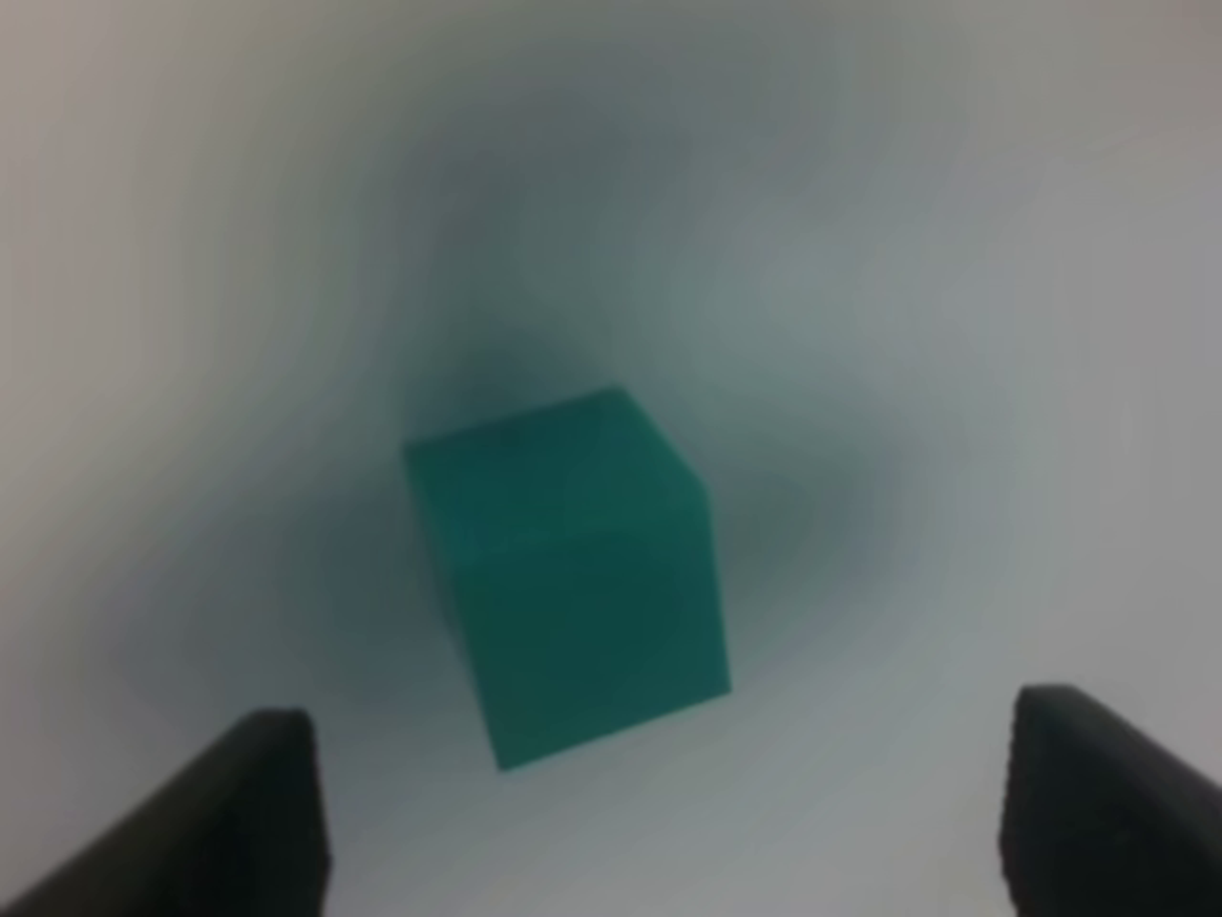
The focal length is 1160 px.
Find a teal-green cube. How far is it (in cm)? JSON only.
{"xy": [566, 524], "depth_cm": 17.7}
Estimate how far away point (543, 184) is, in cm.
18.8
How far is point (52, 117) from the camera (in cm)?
16.0
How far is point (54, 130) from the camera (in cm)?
16.0
